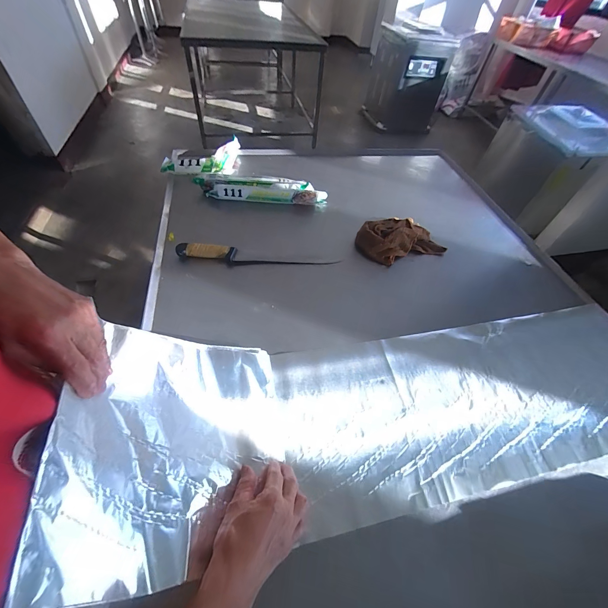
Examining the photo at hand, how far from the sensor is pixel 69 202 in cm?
223.4

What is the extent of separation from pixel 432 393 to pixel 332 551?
1.059 feet

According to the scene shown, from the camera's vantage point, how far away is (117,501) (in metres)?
0.281

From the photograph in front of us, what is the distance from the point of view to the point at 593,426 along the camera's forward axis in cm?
54.2

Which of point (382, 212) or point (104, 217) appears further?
point (104, 217)

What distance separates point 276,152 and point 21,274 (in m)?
0.996

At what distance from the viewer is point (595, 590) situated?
41.7 cm

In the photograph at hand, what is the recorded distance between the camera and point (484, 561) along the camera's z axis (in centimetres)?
44.4

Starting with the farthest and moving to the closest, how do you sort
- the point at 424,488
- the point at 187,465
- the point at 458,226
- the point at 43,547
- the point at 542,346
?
the point at 458,226 → the point at 542,346 → the point at 424,488 → the point at 187,465 → the point at 43,547

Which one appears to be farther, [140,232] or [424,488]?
[140,232]

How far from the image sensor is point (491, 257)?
0.835 m

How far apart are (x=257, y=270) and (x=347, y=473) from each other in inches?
19.34

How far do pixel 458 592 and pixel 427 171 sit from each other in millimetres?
1240

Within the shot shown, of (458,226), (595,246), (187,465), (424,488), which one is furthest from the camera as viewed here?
(595,246)

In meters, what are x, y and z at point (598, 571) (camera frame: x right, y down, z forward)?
(0.436, 0.395, 0.430)

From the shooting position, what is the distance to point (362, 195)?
3.414 feet

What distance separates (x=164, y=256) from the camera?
73.8 centimetres

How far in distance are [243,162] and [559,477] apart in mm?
1227

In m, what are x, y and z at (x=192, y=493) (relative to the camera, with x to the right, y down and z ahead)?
(-0.132, 0.224, 0.344)

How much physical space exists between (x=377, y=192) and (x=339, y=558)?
0.998 meters

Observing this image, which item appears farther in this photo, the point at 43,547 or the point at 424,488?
the point at 424,488

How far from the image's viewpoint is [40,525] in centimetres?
21.0

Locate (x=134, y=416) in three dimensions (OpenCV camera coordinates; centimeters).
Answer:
(-20.8, 13.8, 35.6)
